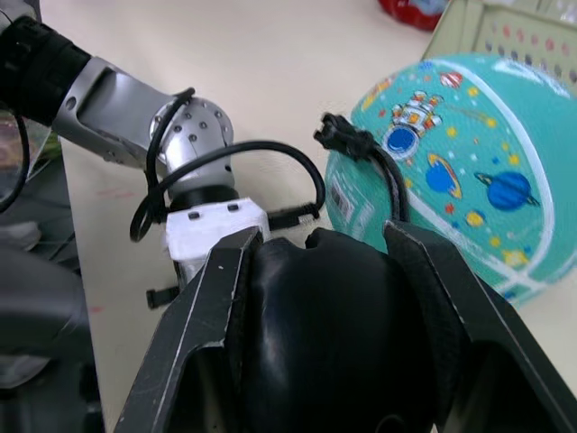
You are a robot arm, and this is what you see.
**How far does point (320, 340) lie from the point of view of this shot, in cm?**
Somewhere near 6.5 centimeters.

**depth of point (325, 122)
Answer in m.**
Somewhere near 0.193 meters.

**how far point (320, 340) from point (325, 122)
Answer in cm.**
Somewhere around 14.8 centimeters.

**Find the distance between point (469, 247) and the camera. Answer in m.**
Close to 0.183 meters.

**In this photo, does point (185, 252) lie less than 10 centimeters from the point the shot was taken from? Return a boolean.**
false

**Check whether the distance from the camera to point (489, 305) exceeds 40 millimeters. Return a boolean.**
true

